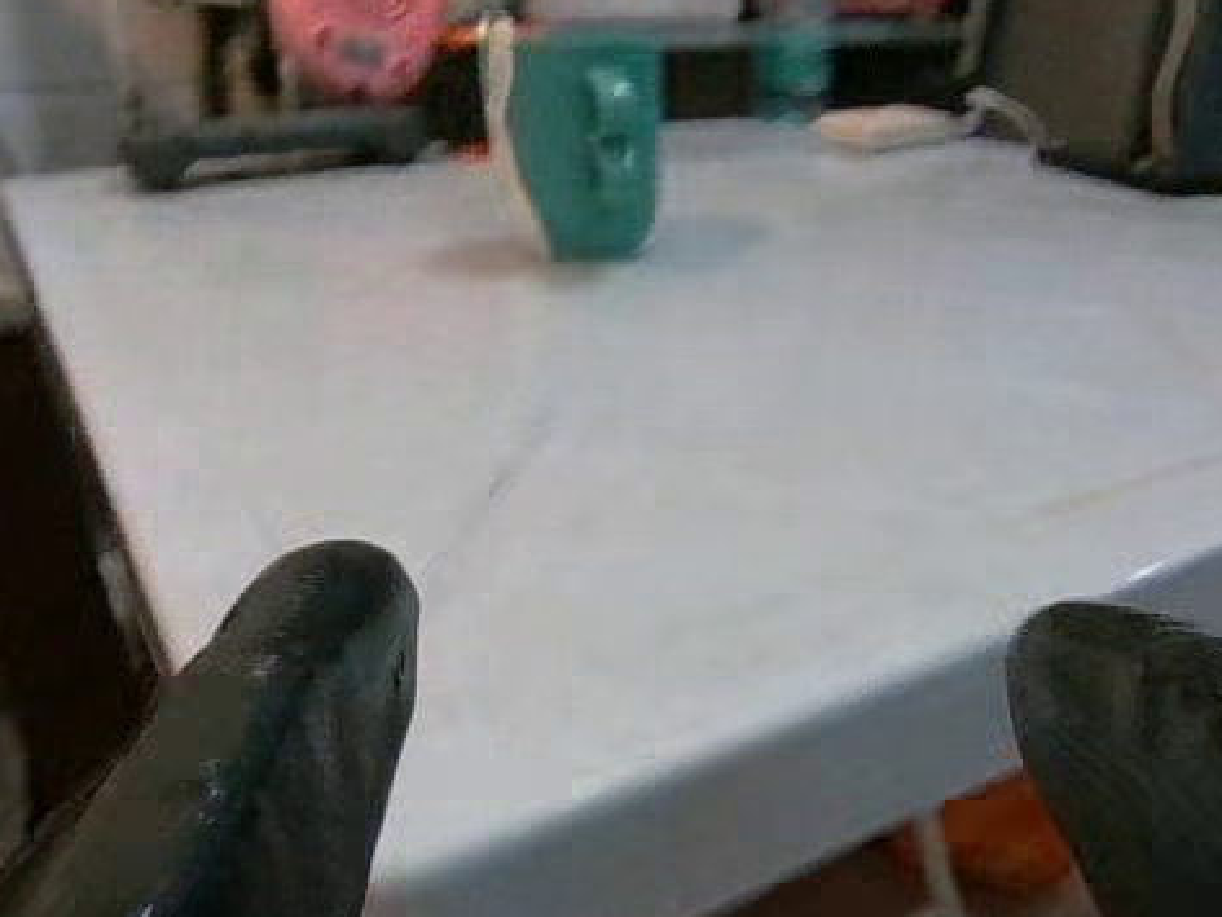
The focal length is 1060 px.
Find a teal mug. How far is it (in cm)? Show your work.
Location: (570, 97)
Edges: (490, 139), (658, 139)
Span in the image = 658 - 490 = 168 px
True span ≈ 7.3 cm
Distance from the camera = focal length * true span / span in the image = 1060 * 7.3 / 168 = 46.1 cm
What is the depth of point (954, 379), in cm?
35.2
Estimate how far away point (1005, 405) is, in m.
0.331
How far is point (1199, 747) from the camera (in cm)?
7.4
